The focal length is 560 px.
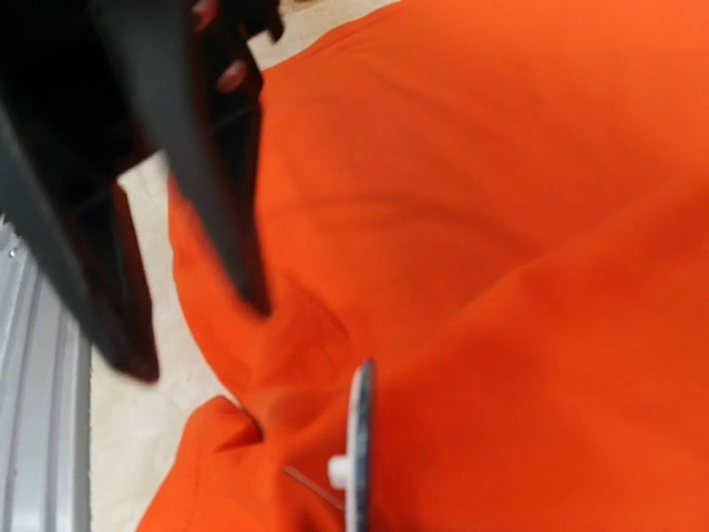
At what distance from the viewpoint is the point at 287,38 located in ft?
1.625

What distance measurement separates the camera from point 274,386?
0.683 feet

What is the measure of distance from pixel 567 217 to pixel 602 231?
0.023 metres

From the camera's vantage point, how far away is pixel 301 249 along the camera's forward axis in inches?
10.60

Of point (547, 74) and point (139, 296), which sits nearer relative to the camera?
point (139, 296)

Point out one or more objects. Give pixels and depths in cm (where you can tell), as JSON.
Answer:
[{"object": "cloth", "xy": [499, 222], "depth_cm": 22.7}, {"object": "brooch", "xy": [361, 438]}]

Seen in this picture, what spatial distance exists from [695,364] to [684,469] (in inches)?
1.35

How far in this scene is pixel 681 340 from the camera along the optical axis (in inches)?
6.22

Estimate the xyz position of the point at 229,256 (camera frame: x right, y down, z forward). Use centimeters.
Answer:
(-2.1, -0.2, 9.6)

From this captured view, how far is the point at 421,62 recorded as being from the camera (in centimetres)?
34.9

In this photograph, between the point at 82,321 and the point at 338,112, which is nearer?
the point at 82,321

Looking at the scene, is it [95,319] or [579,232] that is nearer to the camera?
[95,319]

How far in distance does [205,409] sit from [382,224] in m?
0.113

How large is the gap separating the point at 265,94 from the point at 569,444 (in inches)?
13.60

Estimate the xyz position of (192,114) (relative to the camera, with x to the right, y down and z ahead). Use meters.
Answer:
(-0.027, -0.026, 0.094)

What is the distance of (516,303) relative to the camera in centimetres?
17.5

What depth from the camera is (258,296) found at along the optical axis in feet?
0.339

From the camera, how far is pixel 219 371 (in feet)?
0.765
